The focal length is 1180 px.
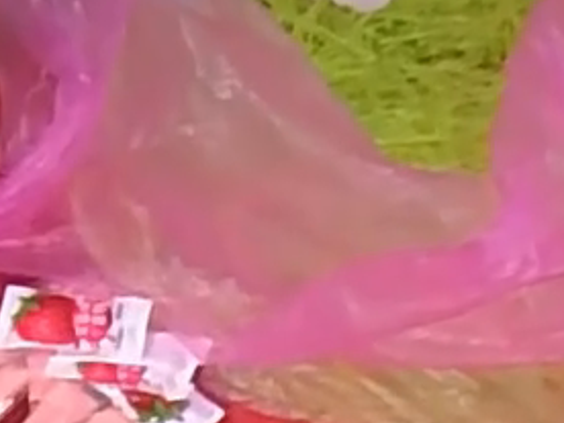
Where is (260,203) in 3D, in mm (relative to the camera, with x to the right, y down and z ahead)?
(-8, -3, 422)

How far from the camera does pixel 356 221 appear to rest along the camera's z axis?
410mm

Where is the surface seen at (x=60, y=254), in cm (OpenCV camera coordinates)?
(-8.7, 1.7, 46.2)

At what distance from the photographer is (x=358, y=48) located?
50.4 cm

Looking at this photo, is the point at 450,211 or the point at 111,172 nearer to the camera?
the point at 450,211

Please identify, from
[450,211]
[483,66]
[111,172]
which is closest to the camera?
[450,211]

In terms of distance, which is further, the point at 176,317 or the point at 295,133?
the point at 176,317

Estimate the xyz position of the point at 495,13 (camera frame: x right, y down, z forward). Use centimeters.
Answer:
(9.3, -8.6, 51.2)

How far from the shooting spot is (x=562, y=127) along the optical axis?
402 millimetres

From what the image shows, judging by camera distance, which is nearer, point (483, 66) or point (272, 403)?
point (272, 403)

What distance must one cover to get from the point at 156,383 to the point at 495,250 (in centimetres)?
14.2

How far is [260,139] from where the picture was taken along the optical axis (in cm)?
40.5

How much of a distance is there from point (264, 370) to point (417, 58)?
0.16 meters

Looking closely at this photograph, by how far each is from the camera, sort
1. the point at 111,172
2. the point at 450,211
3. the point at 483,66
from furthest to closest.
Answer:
the point at 483,66
the point at 111,172
the point at 450,211

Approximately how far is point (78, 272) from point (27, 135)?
0.06 m

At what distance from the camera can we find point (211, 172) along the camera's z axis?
42.0 cm

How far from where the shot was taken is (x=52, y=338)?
1.437ft

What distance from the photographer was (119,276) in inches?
17.98

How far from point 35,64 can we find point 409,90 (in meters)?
0.17

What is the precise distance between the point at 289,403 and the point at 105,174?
11.0cm

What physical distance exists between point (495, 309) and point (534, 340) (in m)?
0.02

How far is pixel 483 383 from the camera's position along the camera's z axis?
427mm

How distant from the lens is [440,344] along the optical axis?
1.335 ft
